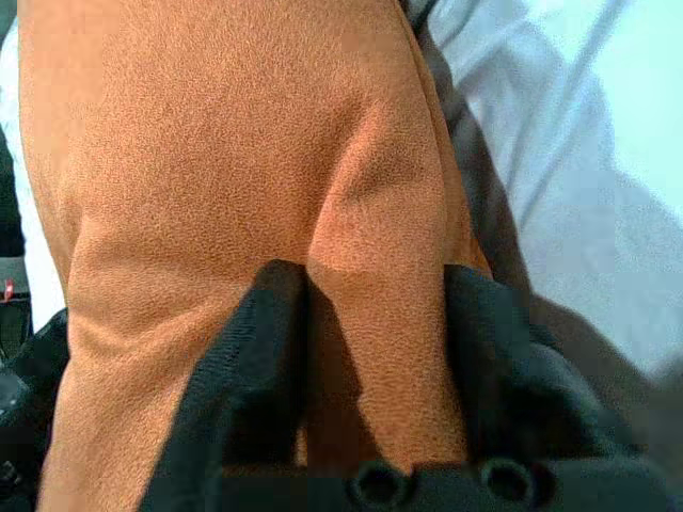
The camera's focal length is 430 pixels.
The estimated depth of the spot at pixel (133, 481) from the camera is 9.2 cm.
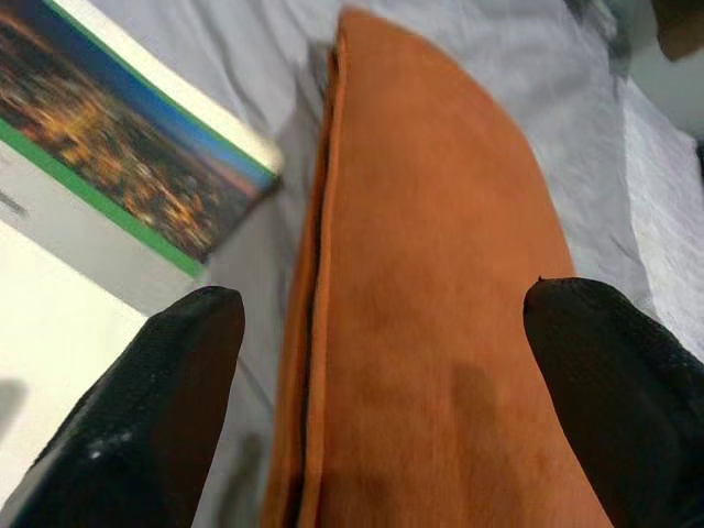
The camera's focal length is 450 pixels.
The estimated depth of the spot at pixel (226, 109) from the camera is 27.4 cm.
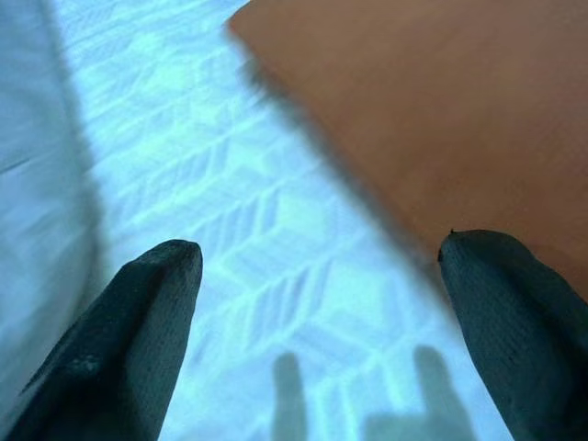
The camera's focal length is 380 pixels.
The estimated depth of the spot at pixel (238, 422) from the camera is 20.3 cm.
